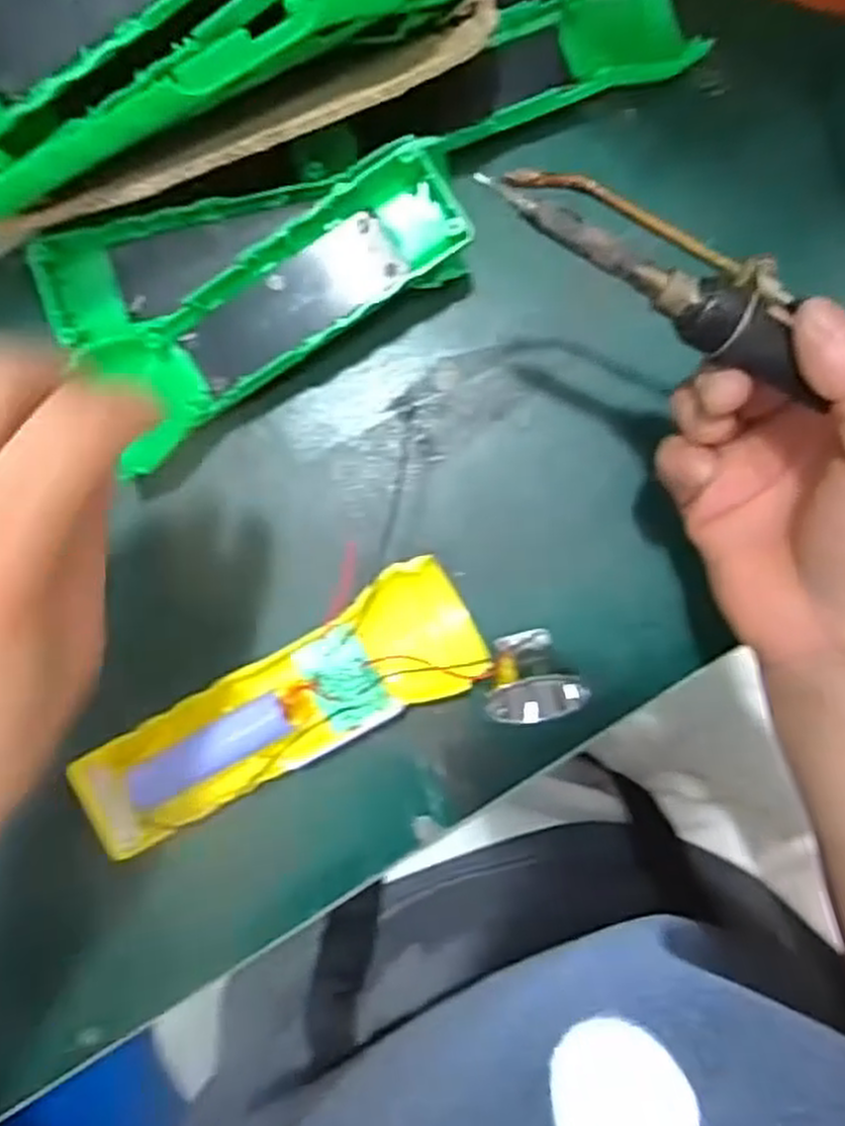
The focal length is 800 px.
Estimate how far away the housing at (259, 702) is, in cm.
31.4
